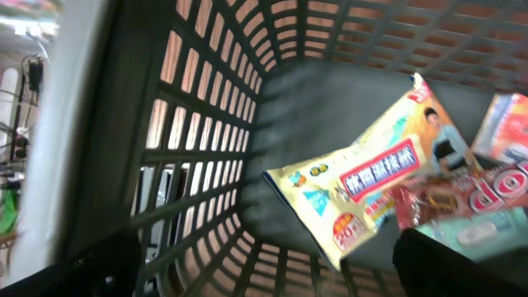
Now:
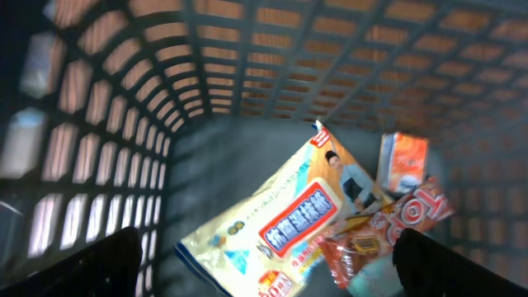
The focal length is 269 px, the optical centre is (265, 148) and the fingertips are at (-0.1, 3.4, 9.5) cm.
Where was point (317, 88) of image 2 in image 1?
[423, 34]
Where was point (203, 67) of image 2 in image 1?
[306, 4]
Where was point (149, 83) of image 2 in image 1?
[255, 19]
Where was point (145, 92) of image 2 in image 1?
[250, 28]
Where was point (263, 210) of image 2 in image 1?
[351, 158]
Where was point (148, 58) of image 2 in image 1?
out of view
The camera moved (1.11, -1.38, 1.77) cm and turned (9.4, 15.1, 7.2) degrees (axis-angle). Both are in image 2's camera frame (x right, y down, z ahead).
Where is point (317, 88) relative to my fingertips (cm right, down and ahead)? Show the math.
Match in image 1: (423, 34)
Lens distortion: small
Corrected for the turn = (423, 34) rotated by (-9.4, -15.1, -7.2) degrees = (323, 80)
Disparity in y = 80 - 88 = -8 px, too small to triangulate
Estimated depth: about 24.8 cm
Right of the camera = (x - centre x) * depth / focal length = (317 - 265) * 24.8 / 269 = 4.8 cm
Down from the camera = (y - centre y) * depth / focal length = (88 - 148) * 24.8 / 269 = -5.5 cm
From the fingertips = (right, down, depth) - fingertips = (4.8, -5.5, 24.8) - (-0.1, 3.4, 9.5) = (4.9, -8.9, 15.3) cm
Between the fingers? no
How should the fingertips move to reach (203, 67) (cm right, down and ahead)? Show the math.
Match in image 1: (306, 4)
Lens distortion: small
Corrected for the turn = (306, 4) rotated by (-9.4, -15.1, -7.2) degrees = (220, 57)
Disparity in x = 220 - 203 = 17 px
Pixels from centre = 220 - 265 = -45 px
Depth = (focal length * move right - pixels from centre * move ahead) / disparity = (269 * 1.11 - (-45) * 1.77) / 17 = (298.59 - (-79.65)) / 17 = 378.24 / 17 = 22.2 cm
Right of the camera = (x - centre x) * depth / focal length = (203 - 265) * 22.2 / 269 = -5.1 cm
Down from the camera = (y - centre y) * depth / focal length = (67 - 148) * 22.2 / 269 = -6.7 cm
From the fingertips = (right, down, depth) - fingertips = (-5.1, -6.7, 22.2) - (-0.1, 3.4, 9.5) = (-5.0, -10.1, 12.7) cm
Between the fingers? no
